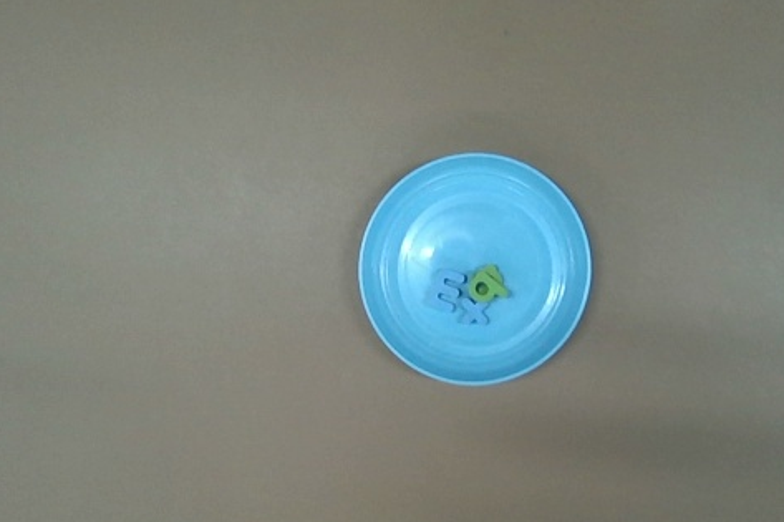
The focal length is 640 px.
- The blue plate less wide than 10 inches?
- yes
